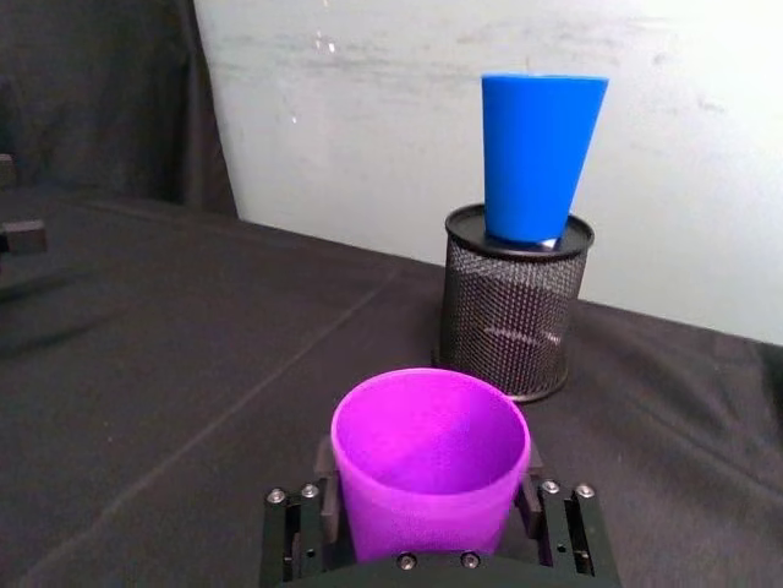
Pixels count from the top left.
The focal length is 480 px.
[INFO] the blue cup at (540, 116) grip opening (centimetres): 5
[INFO] the blue cup at (540, 116) estimated length (centimetres): 8
